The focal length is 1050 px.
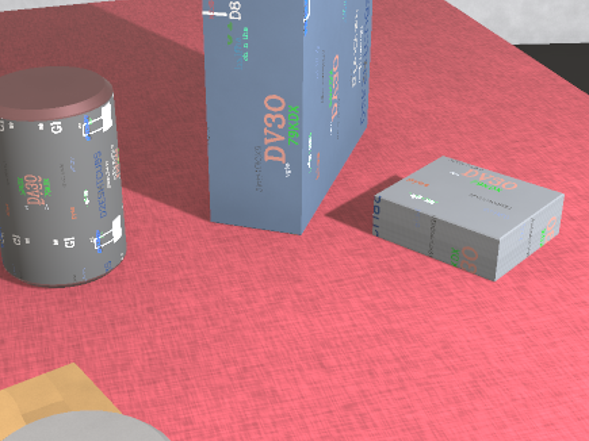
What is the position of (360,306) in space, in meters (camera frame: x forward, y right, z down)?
(0.581, 0.036, 0.047)

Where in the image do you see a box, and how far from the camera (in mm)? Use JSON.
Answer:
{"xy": [467, 217], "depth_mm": 613}

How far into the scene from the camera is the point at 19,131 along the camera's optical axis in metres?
0.55

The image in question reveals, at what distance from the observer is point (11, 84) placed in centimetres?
57.6

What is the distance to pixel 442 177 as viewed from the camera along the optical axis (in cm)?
65.9

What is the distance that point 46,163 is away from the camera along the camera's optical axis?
1.817 ft

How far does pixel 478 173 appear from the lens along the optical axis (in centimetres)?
66.4

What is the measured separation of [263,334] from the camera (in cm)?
55.6

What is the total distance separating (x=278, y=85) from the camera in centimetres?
60.9

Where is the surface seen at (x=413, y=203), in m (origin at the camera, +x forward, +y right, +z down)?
(0.628, 0.070, -0.010)

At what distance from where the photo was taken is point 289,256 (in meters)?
0.63
